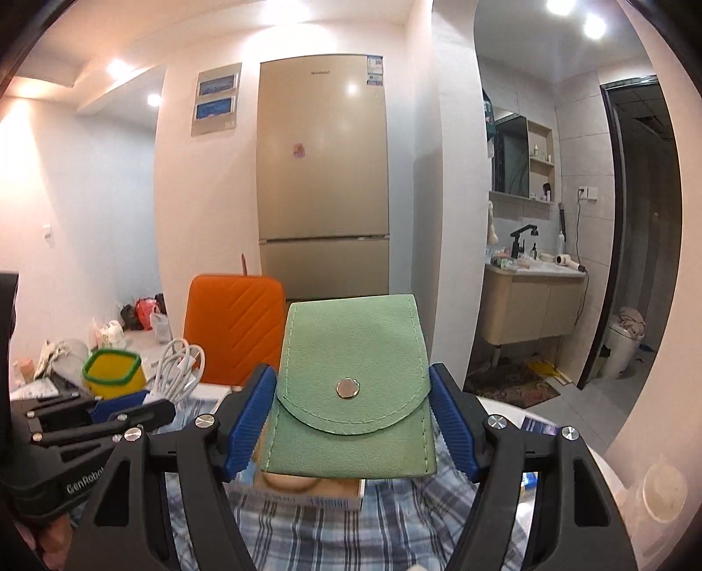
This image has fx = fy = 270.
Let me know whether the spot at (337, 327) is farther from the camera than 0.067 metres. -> yes
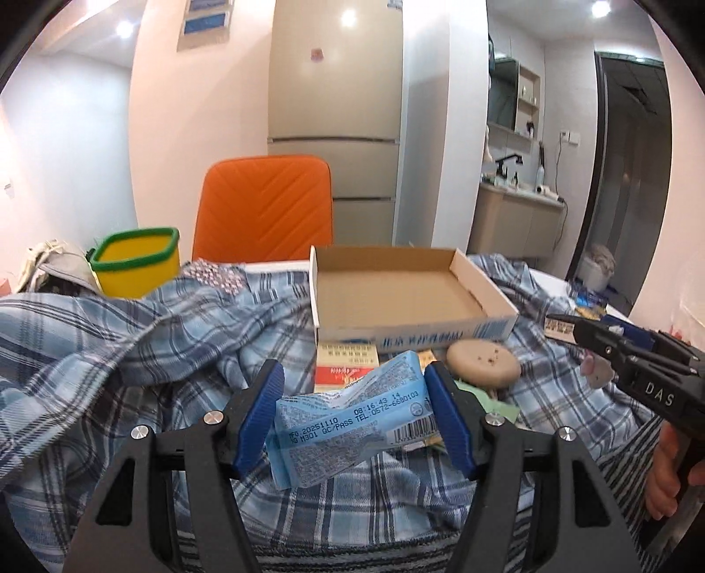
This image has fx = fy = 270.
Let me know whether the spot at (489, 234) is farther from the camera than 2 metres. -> no
